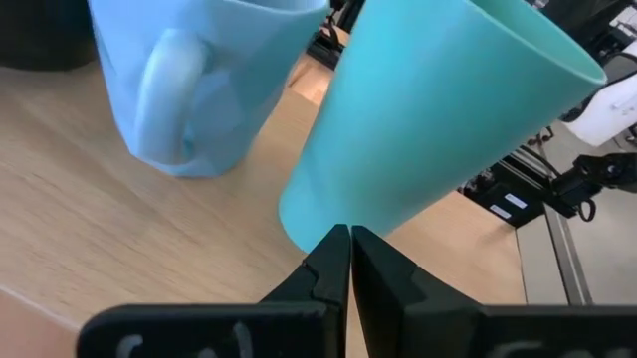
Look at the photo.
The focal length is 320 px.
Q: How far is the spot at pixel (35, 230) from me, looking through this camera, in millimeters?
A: 124
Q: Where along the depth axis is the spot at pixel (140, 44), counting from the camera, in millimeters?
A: 105
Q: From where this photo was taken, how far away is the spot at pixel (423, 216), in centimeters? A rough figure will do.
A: 23
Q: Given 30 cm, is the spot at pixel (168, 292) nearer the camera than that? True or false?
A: true
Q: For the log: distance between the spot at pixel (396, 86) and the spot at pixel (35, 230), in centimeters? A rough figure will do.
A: 14
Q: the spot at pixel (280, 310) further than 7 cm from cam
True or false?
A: false
